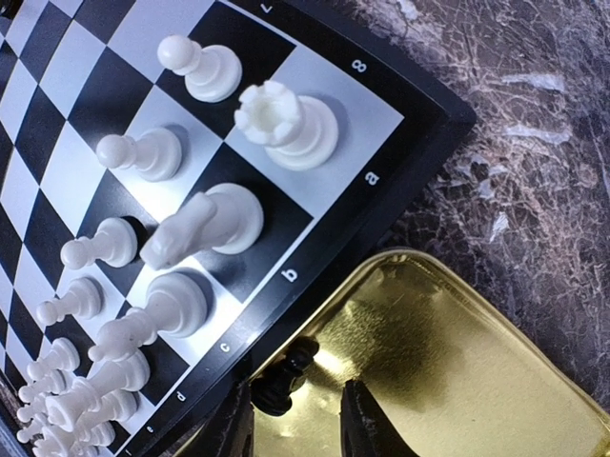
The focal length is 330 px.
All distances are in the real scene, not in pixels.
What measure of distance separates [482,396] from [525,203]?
0.212ft

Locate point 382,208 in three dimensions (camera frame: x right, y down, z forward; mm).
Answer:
(20, -5, 75)

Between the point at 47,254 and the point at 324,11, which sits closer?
the point at 324,11

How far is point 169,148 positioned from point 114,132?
0.028 m

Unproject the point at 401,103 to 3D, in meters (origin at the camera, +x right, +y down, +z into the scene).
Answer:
(0.025, -0.030, 0.070)

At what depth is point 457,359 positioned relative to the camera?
89 mm

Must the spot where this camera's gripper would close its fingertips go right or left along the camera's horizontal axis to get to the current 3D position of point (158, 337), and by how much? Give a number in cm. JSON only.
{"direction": "left", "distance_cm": 4.6}

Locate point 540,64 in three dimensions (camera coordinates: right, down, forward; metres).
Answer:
(0.075, -0.051, 0.072)

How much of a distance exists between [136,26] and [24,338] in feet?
0.531

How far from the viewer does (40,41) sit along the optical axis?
98 mm

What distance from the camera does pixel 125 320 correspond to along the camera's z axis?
68mm

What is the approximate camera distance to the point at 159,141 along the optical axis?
80 millimetres

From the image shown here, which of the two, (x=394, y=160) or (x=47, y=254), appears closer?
(x=394, y=160)

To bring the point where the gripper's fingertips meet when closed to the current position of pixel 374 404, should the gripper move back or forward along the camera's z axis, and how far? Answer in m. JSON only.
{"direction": "back", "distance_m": 0.018}

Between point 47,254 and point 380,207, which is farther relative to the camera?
point 47,254

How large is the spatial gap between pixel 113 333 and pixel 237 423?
0.038 metres

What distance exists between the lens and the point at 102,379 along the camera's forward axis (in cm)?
8.5

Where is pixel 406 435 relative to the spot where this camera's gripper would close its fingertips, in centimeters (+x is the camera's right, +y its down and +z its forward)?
(3.9, 2.2, 0.3)

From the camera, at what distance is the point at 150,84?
0.283 ft

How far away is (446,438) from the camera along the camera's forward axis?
9.3 cm

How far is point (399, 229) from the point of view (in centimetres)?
9.1

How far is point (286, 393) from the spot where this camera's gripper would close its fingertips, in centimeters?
0.4

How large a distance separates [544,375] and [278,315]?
0.305 feet

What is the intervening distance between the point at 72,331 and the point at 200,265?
7.8 cm

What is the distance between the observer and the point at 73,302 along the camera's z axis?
0.308 feet
